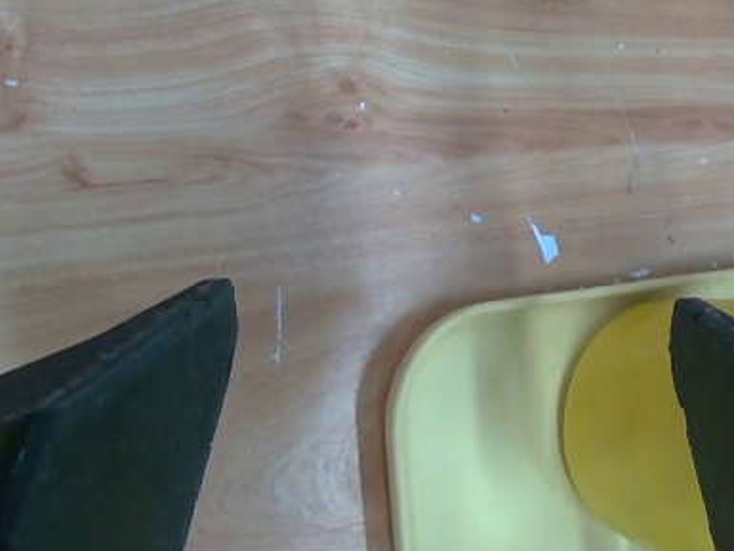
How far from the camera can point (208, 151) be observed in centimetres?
20.7

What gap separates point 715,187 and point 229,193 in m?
0.18

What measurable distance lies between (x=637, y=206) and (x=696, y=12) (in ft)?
0.28

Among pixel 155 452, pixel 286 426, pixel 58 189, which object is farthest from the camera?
pixel 286 426

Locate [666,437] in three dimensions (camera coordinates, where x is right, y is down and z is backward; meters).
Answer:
(0.081, 0.044, -0.198)

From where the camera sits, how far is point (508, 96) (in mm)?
240

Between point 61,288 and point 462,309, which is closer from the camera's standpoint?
point 61,288

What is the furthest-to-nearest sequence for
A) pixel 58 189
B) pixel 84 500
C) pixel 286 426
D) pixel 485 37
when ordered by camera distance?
pixel 485 37, pixel 286 426, pixel 58 189, pixel 84 500

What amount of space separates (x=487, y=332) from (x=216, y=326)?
113 millimetres

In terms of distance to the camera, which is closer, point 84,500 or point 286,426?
point 84,500

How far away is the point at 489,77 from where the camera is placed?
23.8 cm

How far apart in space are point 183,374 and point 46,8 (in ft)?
0.38

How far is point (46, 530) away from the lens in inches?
3.52

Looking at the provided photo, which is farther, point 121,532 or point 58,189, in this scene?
point 58,189

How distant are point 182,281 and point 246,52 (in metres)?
0.07

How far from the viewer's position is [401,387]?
0.22 m

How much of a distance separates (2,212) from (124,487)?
0.11m

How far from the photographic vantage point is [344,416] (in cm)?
22.3

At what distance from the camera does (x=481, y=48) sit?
0.24 meters

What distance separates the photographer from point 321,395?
0.22 meters

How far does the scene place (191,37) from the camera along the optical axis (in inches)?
8.06

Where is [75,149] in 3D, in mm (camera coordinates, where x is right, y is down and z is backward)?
(-73, -32, -196)

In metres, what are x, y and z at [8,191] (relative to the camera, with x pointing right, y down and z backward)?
(-0.087, -0.021, -0.191)
